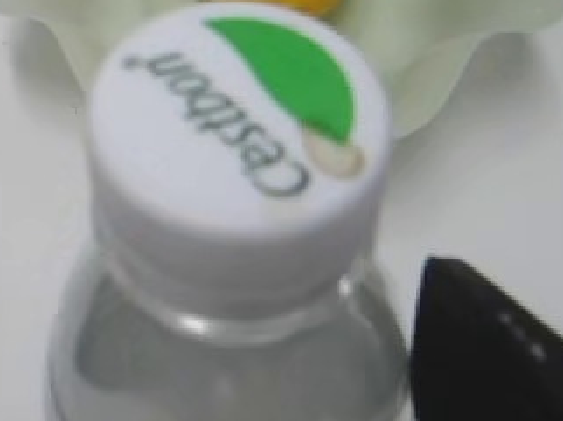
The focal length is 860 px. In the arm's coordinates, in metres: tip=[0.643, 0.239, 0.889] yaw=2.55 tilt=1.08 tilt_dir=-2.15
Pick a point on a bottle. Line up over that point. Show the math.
Bottle: pixel (229, 402)
Where the gripper would land: (189, 341)
Error right in the image ≈ 0.006 m
Error up in the image ≈ -0.009 m
Image right, in the arm's axes = (cos(yaw), sin(yaw)) = (cos(2.55), sin(2.55)) = (-0.830, 0.558)
Image up, in the arm's axes = (-sin(yaw), cos(yaw)) = (-0.558, -0.830)
Move = error right × image right + error up × image up = 0.006 × (-0.830, 0.558) + (-0.009) × (-0.558, -0.830) = (0.000, 0.011) m
New position = tip + move = (0.643, 0.239) + (0.000, 0.011) = (0.643, 0.250) m
Length of the move = √(0.000² + 0.011²) = 0.011 m
Already lined up (within 0.02 m)? 0.011 < 0.02, so yes
